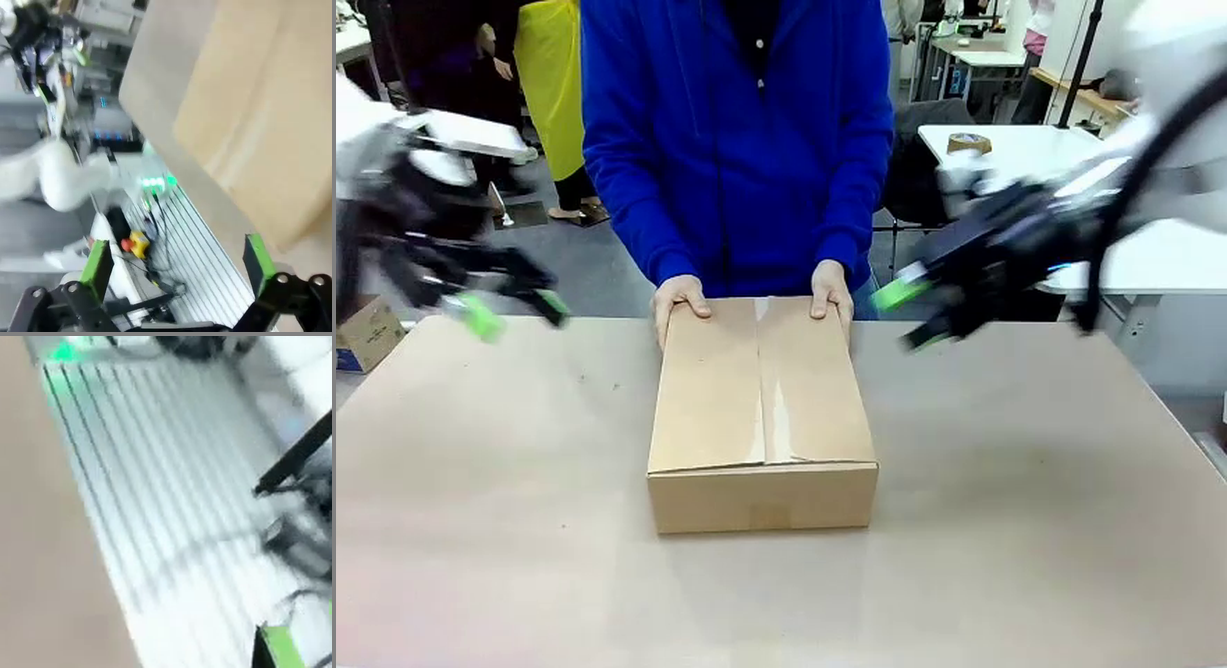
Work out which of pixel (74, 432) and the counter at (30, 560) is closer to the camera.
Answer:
counter at (30, 560)
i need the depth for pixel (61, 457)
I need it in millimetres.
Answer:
517
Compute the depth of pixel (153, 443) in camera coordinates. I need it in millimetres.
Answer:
794
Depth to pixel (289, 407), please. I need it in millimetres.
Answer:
966
